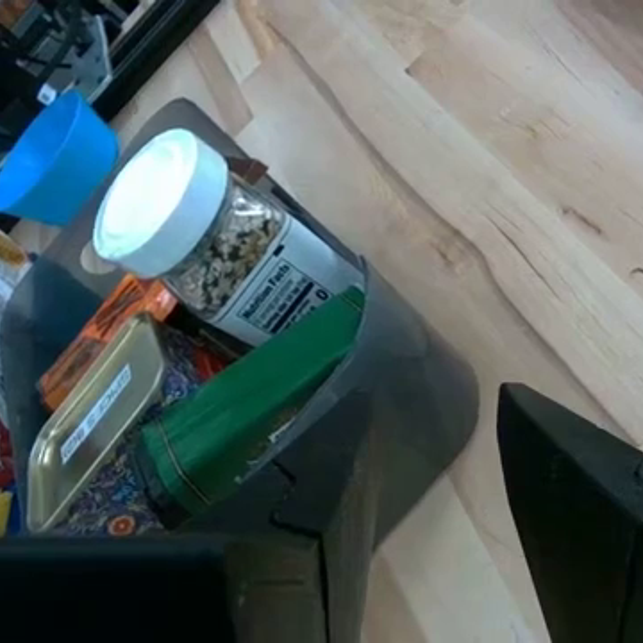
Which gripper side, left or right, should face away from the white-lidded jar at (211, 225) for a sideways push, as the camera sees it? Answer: Right
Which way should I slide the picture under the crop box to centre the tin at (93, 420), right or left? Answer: Right
